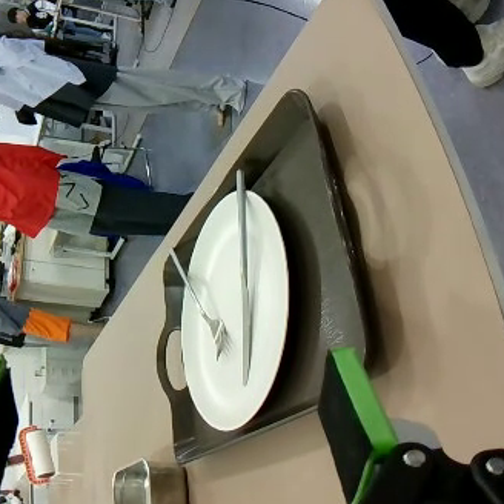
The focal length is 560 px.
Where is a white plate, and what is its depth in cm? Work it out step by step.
Position in the image: (226, 401)
Edges: (235, 195), (235, 427)
Apparent span = 427 − 195 = 232 px
Actual span ≈ 25.0 cm
Depth = focal length × actual span ÷ apparent span = 560 × 25.0 ÷ 232 = 60.3 cm
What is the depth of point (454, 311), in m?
0.329
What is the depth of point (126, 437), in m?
0.931
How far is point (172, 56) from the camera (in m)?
3.886
